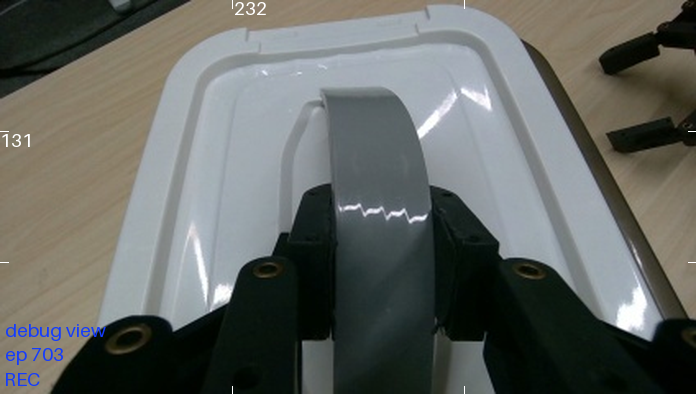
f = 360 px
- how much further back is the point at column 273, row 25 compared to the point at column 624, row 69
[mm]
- roughly 65 mm
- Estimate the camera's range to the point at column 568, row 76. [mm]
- roughly 339 mm
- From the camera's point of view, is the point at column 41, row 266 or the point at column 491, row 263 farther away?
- the point at column 41, row 266
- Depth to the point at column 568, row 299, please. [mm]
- roughly 62 mm
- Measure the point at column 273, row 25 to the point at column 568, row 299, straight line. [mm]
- roughly 412 mm
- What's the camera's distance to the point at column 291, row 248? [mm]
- roughly 74 mm
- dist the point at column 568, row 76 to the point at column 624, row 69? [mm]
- roughly 47 mm
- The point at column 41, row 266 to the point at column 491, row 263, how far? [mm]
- roughly 336 mm
